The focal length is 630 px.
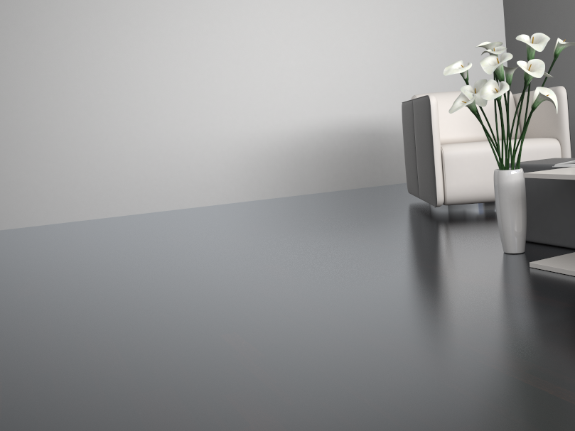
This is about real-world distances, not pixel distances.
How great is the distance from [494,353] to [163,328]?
2.84ft

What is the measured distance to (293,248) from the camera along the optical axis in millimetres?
2760

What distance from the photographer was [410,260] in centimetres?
234

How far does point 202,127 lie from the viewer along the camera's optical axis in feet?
15.4

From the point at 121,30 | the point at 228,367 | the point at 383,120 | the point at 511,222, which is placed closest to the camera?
the point at 228,367

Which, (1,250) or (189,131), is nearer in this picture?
(1,250)

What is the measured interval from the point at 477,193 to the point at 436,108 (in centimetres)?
51

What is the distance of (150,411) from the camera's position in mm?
1237

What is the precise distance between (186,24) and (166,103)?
2.01ft

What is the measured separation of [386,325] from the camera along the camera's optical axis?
1619 millimetres

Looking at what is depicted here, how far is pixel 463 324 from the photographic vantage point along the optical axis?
157cm

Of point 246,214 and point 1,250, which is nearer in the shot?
point 1,250

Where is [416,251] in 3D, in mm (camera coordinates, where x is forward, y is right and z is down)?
(2495, 511, 142)

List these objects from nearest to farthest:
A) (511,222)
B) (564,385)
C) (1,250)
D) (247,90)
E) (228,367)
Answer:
(564,385) < (228,367) < (511,222) < (1,250) < (247,90)

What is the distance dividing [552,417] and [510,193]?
132cm

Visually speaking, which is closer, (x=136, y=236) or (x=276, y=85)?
(x=136, y=236)

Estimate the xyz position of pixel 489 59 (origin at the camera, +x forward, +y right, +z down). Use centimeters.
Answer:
(215, 72, -55)

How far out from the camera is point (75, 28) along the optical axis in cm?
427

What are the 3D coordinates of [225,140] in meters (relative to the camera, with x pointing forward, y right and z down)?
(4.77, -0.47, -0.58)

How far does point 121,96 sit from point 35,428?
3528 millimetres

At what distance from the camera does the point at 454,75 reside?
559 cm

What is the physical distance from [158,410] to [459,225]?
212 centimetres

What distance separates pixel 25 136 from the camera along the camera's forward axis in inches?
166
